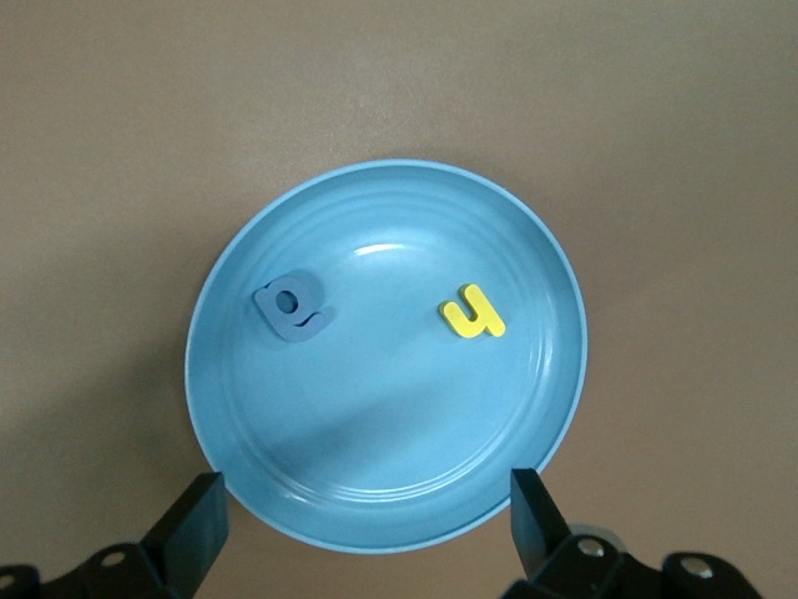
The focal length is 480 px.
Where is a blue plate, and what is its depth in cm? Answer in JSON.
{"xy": [372, 436], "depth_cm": 25.4}
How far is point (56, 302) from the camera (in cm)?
21.7
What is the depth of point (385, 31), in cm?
22.8
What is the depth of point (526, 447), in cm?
26.3
